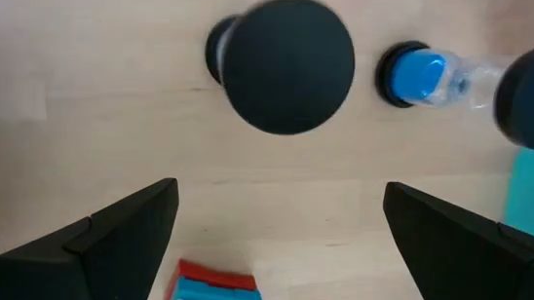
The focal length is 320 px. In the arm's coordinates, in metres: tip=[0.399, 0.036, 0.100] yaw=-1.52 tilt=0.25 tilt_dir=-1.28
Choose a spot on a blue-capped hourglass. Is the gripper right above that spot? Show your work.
Blue-capped hourglass: at (419, 75)
Spot straight below the gripper: (227, 123)
Gap right in the image ≈ 0.118 m
Gap up in the image ≈ 0.031 m
Image right, in the arm's axes = (cos(yaw), sin(yaw)) = (cos(-1.52), sin(-1.52)) = (0.051, -0.999)
Image up, in the arm's axes = (-sin(yaw), cos(yaw)) = (0.999, 0.051)
Move = gap right * image right + gap up * image up = 0.118 * (0.051, -0.999) + 0.031 * (0.999, 0.051) = (0.037, -0.116) m
Goal = tip + move = (0.399, 0.036) + (0.037, -0.116) = (0.436, -0.080) m
Length of the move = sqrt(0.037^2 + (-0.116)^2) = 0.122 m
Lined up (within 0.02 m)? 0.122 >= 0.02, so no
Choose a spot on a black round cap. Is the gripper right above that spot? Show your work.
Black round cap: at (291, 62)
Spot straight below the gripper: (227, 123)
Gap right in the image ≈ 0.004 m
Gap up in the image ≈ 0.044 m
Image right, in the arm's axes = (cos(yaw), sin(yaw)) = (cos(-1.52), sin(-1.52)) = (0.051, -0.999)
Image up, in the arm's axes = (-sin(yaw), cos(yaw)) = (0.999, 0.051)
Move = gap right * image right + gap up * image up = 0.004 * (0.051, -0.999) + 0.044 * (0.999, 0.051) = (0.044, -0.002) m
Goal = tip + move = (0.399, 0.036) + (0.044, -0.002) = (0.443, 0.034) m
Length of the move = sqrt(0.044^2 + (-0.002)^2) = 0.044 m
Lined up (within 0.02 m)? 0.044 >= 0.02, so no
